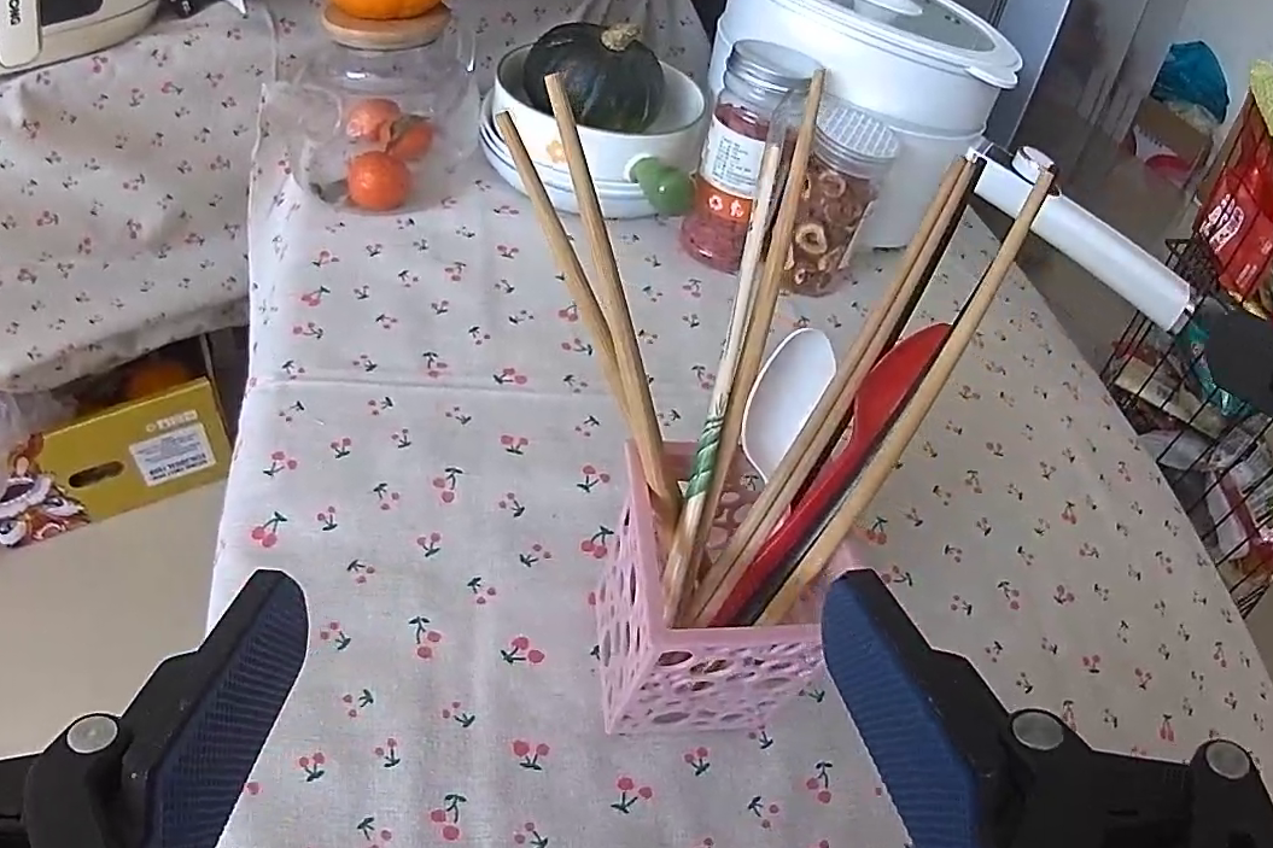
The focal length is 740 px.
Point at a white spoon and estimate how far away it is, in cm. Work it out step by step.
Location: (803, 364)
Opposite edges: (747, 456), (822, 332)
Span in the image = √((822 - 747)² + (456 - 332)²) = 145 px
True span ≈ 4.9 cm
Distance = focal length × true span / span in the image = 740 × 4.9 / 145 = 25.0 cm
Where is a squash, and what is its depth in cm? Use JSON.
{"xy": [614, 81], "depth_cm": 46.4}
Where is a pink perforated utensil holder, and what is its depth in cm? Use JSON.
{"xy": [667, 680], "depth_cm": 23.3}
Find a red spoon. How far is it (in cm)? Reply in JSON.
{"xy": [895, 375], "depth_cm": 23.0}
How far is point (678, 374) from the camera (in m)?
0.42
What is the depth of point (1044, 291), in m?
1.10
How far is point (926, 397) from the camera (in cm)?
20.7
